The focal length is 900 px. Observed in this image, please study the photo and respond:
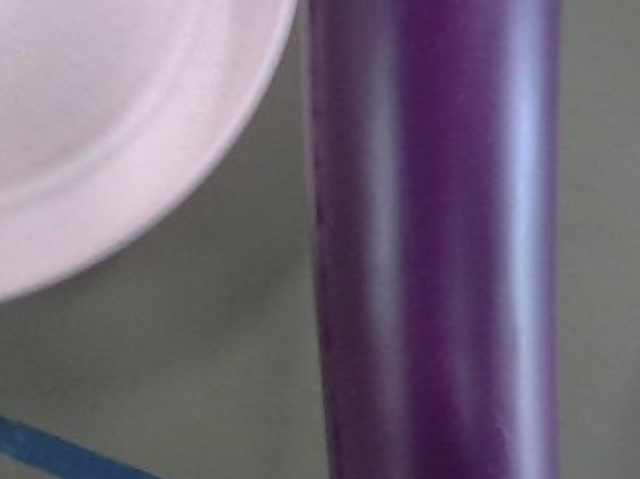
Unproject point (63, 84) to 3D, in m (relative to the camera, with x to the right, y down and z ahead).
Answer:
(-0.077, -0.046, 0.275)

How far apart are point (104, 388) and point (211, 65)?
10.0 centimetres

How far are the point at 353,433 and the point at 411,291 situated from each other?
0.090ft

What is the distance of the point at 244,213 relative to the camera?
27.9 cm

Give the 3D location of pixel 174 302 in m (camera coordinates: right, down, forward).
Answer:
(-0.043, 0.019, 0.275)

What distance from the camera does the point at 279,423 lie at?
27.2cm

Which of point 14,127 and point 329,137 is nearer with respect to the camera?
point 329,137

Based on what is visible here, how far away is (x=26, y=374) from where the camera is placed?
0.883 ft

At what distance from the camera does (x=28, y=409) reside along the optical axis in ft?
0.880

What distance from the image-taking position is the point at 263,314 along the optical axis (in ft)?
0.904

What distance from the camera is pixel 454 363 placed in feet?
0.447

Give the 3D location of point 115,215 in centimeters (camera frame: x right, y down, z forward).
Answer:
(-5.8, -0.7, 26.5)

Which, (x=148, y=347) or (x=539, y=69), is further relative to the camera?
(x=148, y=347)

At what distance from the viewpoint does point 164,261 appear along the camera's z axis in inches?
10.87

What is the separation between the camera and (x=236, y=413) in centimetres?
27.2

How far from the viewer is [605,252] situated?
282mm

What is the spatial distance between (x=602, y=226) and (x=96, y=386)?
162mm

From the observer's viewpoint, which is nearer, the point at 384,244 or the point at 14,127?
the point at 384,244

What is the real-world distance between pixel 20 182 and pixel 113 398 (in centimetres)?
6.9

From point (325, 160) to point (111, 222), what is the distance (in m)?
0.135

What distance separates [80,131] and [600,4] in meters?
0.170
